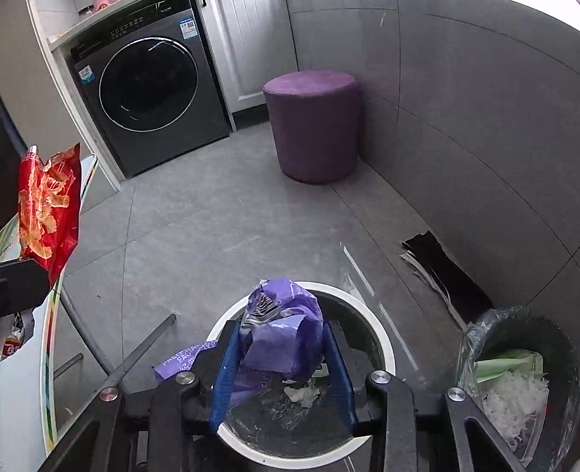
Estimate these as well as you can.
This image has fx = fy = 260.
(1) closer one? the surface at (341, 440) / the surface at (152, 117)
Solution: The surface at (341, 440) is closer to the camera.
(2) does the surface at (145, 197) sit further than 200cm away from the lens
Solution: No.
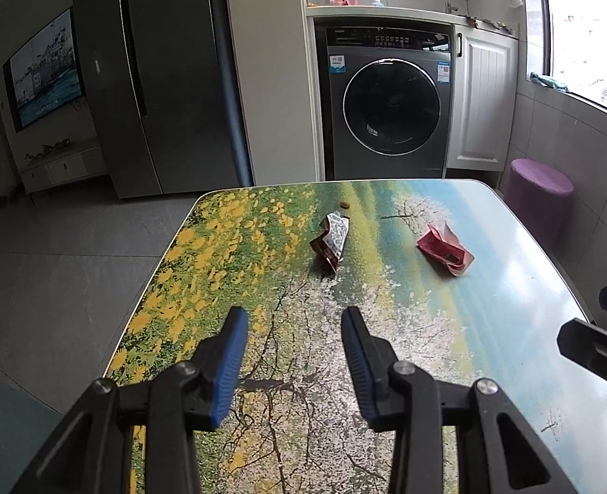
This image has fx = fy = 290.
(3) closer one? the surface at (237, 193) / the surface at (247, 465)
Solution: The surface at (247, 465) is closer to the camera.
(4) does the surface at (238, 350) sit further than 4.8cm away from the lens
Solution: Yes.
